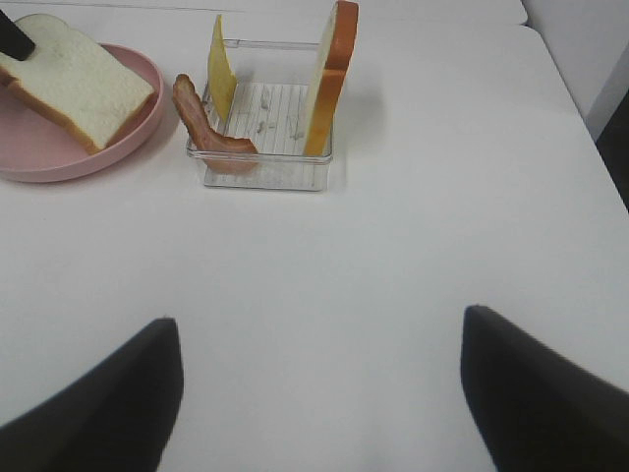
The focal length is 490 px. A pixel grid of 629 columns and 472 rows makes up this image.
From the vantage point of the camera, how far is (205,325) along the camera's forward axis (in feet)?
1.26

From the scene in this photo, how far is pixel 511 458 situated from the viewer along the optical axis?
0.319 feet

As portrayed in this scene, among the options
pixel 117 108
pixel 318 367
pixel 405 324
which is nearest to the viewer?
pixel 318 367

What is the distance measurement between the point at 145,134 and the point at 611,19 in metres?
0.49

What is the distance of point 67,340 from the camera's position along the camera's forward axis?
1.224 ft

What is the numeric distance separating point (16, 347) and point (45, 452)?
1.185ft

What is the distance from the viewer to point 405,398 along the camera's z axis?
0.35 meters

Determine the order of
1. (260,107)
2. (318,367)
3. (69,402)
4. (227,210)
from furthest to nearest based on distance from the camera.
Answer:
1. (260,107)
2. (227,210)
3. (318,367)
4. (69,402)

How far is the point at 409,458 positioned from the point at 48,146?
440 millimetres

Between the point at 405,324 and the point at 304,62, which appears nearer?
the point at 405,324

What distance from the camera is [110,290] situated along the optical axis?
402mm

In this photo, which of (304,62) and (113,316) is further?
(304,62)

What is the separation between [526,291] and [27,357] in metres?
0.39

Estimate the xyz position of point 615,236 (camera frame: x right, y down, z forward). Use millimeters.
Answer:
(271, 16, 446)

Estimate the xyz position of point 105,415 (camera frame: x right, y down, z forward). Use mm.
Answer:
(-33, 32, 80)

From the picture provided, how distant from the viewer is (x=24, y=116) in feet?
1.73

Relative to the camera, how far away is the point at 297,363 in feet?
1.19

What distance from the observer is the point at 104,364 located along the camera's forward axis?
0.306 feet

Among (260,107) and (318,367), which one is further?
(260,107)

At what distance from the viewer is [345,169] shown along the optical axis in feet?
1.63

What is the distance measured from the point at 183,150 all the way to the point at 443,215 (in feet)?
0.89

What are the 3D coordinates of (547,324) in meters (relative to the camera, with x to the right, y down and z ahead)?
(0.183, 0.083, 0.389)

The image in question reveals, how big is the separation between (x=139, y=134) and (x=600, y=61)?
48.4 cm
